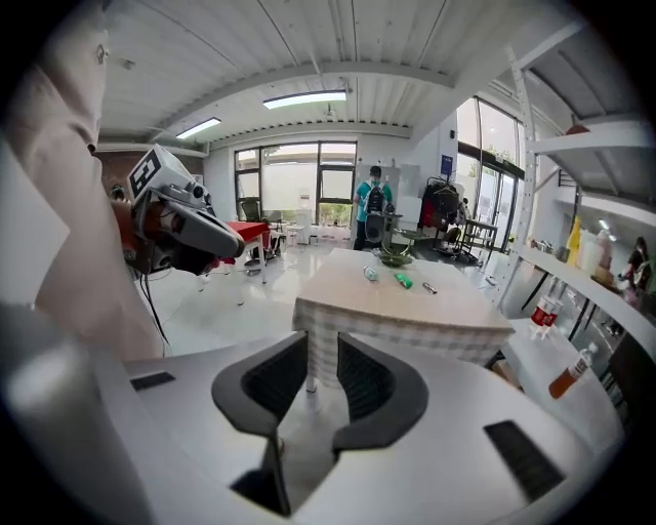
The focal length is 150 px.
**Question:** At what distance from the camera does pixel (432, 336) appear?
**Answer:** 40 cm

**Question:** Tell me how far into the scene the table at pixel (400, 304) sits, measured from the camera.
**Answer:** 48 cm

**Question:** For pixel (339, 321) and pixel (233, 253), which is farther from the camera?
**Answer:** pixel (339, 321)

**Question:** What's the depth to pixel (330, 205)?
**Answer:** 396 cm

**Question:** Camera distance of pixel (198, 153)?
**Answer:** 321 cm

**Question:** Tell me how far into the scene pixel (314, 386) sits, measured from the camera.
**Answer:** 79 cm

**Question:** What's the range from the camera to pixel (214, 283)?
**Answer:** 187 cm

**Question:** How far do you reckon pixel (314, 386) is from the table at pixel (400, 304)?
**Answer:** 77 cm

